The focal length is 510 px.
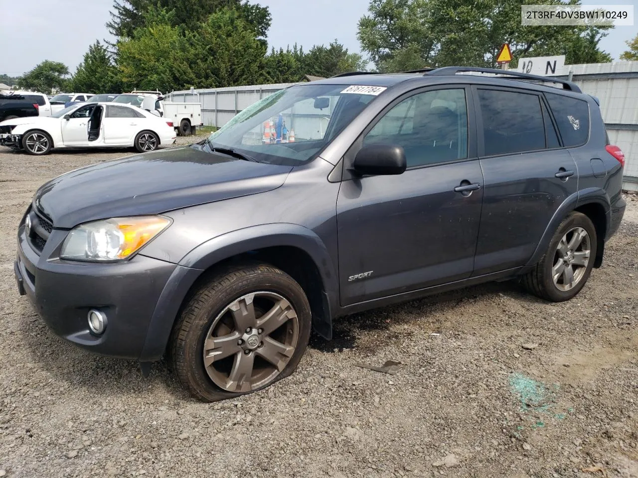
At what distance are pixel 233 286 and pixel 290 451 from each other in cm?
83

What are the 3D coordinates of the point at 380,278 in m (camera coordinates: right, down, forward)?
(0.37, 0.24, 3.07)

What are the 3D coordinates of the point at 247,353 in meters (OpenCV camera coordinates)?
(-0.38, 0.62, 2.73)

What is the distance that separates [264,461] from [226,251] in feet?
3.25

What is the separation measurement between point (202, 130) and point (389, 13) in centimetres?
4302

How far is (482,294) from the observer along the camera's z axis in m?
4.44

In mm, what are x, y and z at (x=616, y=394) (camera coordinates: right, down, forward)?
(1720, 897, 2947)

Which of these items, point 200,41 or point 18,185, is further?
point 200,41

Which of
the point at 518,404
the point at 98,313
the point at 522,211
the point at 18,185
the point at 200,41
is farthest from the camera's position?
the point at 200,41

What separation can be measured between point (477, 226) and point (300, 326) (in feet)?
4.56

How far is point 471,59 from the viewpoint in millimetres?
43906

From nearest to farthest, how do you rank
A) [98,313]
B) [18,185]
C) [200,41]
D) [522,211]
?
1. [98,313]
2. [522,211]
3. [18,185]
4. [200,41]

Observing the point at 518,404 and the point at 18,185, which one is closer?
the point at 518,404

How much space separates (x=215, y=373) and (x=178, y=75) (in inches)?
1501

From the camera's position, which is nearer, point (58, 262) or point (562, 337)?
point (58, 262)

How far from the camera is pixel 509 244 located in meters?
3.64

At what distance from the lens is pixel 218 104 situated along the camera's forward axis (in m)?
25.6

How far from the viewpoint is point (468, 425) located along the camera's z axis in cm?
262

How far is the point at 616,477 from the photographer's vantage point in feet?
7.45

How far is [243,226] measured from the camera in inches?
99.3

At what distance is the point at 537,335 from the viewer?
366 centimetres

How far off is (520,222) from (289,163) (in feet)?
5.83

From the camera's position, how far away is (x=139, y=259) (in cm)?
233
